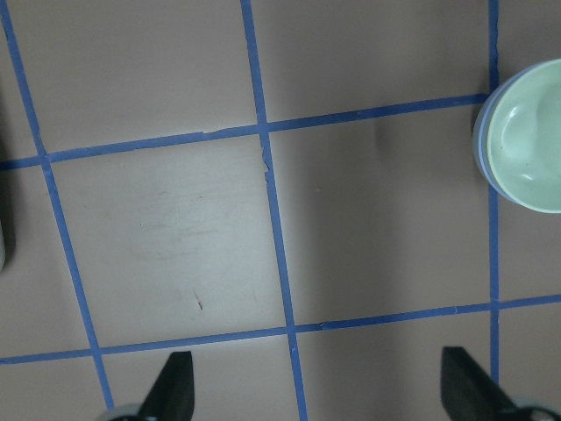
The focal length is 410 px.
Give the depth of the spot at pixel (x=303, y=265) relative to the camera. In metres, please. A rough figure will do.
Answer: 0.47 metres
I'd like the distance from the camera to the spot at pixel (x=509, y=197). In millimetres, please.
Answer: 371 millimetres
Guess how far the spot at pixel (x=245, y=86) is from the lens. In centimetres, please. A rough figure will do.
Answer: 42 centimetres
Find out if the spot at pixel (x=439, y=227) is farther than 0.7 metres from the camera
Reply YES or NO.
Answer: NO
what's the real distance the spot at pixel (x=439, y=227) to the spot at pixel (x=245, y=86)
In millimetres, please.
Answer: 261 millimetres
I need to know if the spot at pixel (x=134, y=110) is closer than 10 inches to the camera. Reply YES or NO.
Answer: NO
